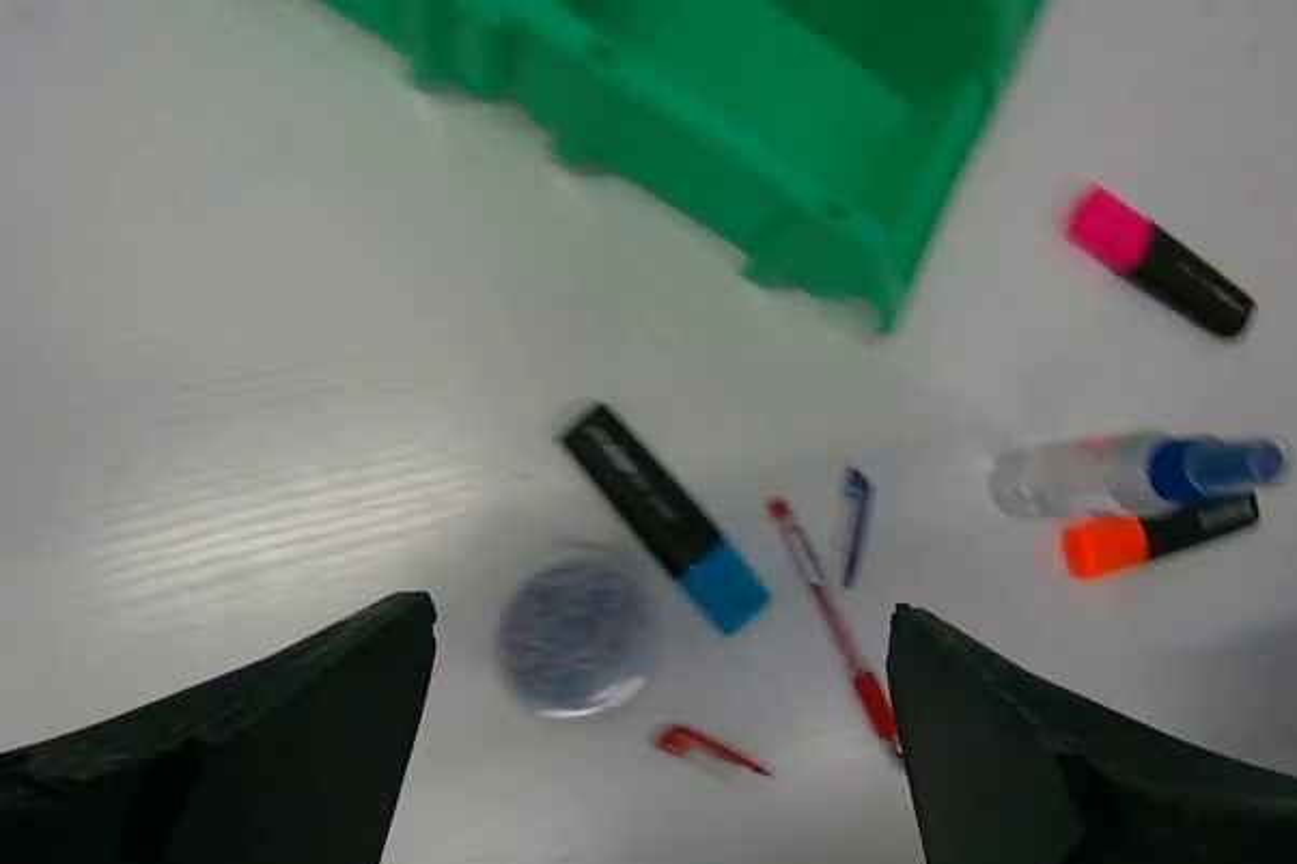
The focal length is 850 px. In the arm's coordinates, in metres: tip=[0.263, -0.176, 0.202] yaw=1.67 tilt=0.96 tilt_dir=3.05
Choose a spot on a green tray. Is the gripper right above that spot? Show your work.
Green tray: at (811, 128)
Spot straight below the gripper: (562, 594)
Offset right in the image ≈ 0.106 m
Offset up in the image ≈ 0.197 m
Image right, in the arm's axes = (cos(yaw), sin(yaw)) = (cos(1.67), sin(1.67)) = (-0.099, 0.995)
Image up, in the arm's axes = (-sin(yaw), cos(yaw)) = (-0.995, -0.099)
Move = offset right × image right + offset up × image up = 0.106 × (-0.099, 0.995) + 0.197 × (-0.995, -0.099) = (-0.207, 0.086) m
Target = tip + move = (0.263, -0.176) + (-0.207, 0.086) = (0.056, -0.090) m
Distance to move = √((-0.207)² + 0.086²) = 0.224 m
Lined up (within 0.02 m)? 0.224 ≥ 0.02, so no
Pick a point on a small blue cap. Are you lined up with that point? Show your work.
Small blue cap: at (720, 582)
Spot straight below the gripper: (562, 594)
Offset right in the image ≈ 0.066 m
Offset up in the image ≈ 0.004 m
Image right, in the arm's axes = (cos(yaw), sin(yaw)) = (cos(1.67), sin(1.67)) = (-0.099, 0.995)
Image up, in the arm's axes = (-sin(yaw), cos(yaw)) = (-0.995, -0.099)
Move = offset right × image right + offset up × image up = 0.066 × (-0.099, 0.995) + 0.004 × (-0.995, -0.099) = (-0.011, 0.065) m
Target = tip + move = (0.263, -0.176) + (-0.011, 0.065) = (0.252, -0.111) m
Distance to move = √((-0.011)² + 0.065²) = 0.066 m
Lined up (within 0.02 m)? 0.066 ≥ 0.02, so no
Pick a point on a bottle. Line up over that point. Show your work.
Bottle: at (1147, 472)
Spot straight below the gripper: (562, 594)
Offset right in the image ≈ 0.196 m
Offset up in the image ≈ 0.044 m
Image right, in the arm's axes = (cos(yaw), sin(yaw)) = (cos(1.67), sin(1.67)) = (-0.099, 0.995)
Image up, in the arm's axes = (-sin(yaw), cos(yaw)) = (-0.995, -0.099)
Move = offset right × image right + offset up × image up = 0.196 × (-0.099, 0.995) + 0.044 × (-0.995, -0.099) = (-0.063, 0.191) m
Target = tip + move = (0.263, -0.176) + (-0.063, 0.191) = (0.200, 0.015) m
Distance to move = √((-0.063)² + 0.191²) = 0.201 m
Lined up to begin with (within 0.02 m)? 0.201 ≥ 0.02, so no
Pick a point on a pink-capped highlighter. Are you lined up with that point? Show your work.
Pink-capped highlighter: at (1108, 227)
Spot straight below the gripper: (562, 594)
Offset right in the image ≈ 0.246 m
Offset up in the image ≈ 0.165 m
Image right, in the arm's axes = (cos(yaw), sin(yaw)) = (cos(1.67), sin(1.67)) = (-0.099, 0.995)
Image up, in the arm's axes = (-sin(yaw), cos(yaw)) = (-0.995, -0.099)
Move = offset right × image right + offset up × image up = 0.246 × (-0.099, 0.995) + 0.165 × (-0.995, -0.099) = (-0.189, 0.228) m
Target = tip + move = (0.263, -0.176) + (-0.189, 0.228) = (0.074, 0.052) m
Distance to move = √((-0.189)² + 0.228²) = 0.296 m
Lined up (within 0.02 m)? 0.296 ≥ 0.02, so no
